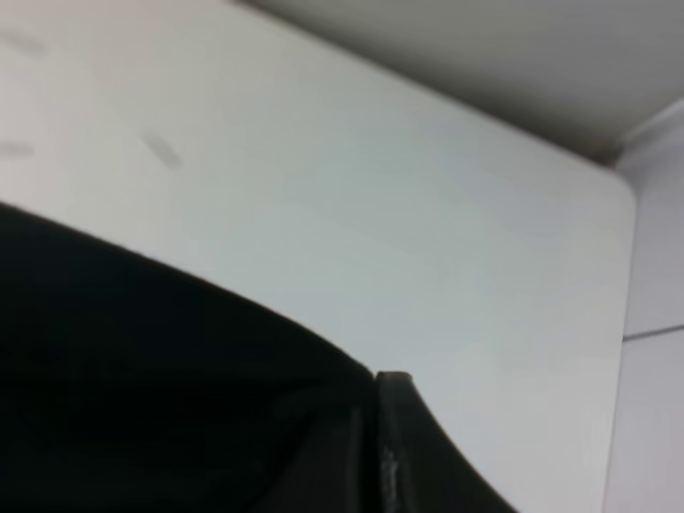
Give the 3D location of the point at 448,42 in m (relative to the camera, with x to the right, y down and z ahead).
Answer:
(0.092, -0.191, 0.581)

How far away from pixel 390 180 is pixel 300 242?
105 millimetres

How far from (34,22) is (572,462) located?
1.793 feet

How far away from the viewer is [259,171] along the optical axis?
51.8 cm

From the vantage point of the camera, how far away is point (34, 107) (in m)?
0.47

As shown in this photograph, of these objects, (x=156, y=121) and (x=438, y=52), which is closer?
(x=156, y=121)

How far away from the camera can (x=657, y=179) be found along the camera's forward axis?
24.97 inches

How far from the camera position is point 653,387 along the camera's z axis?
0.55 metres

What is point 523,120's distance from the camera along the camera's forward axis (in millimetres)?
667

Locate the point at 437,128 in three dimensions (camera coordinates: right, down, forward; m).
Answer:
(0.086, -0.118, 0.598)

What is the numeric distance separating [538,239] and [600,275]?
0.07 m

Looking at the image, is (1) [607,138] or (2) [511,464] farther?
(1) [607,138]

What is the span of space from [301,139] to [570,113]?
0.915ft

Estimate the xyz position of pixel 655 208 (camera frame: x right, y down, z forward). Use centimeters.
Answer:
(29.6, -4.6, 62.5)

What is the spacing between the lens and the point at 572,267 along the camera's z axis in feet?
1.98

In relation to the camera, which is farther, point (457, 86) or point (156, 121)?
point (457, 86)

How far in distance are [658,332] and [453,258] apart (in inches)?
7.35

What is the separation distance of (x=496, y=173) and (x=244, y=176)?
0.24 metres

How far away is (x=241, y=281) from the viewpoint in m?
0.48

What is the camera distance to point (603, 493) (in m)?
0.55

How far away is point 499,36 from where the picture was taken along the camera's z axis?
0.56 metres
